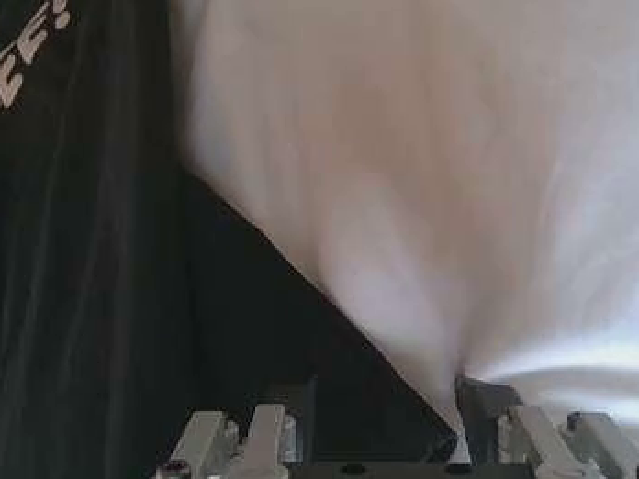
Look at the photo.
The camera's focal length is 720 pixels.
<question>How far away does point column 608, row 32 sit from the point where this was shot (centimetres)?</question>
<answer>~19.7 centimetres</answer>
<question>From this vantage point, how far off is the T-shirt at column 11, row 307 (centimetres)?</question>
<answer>~39.3 centimetres</answer>
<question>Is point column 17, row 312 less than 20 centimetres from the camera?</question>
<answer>No</answer>
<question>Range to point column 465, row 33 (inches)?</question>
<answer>~9.2 inches</answer>
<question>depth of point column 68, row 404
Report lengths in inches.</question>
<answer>~12.4 inches</answer>
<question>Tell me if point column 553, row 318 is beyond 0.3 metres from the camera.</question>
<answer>No</answer>
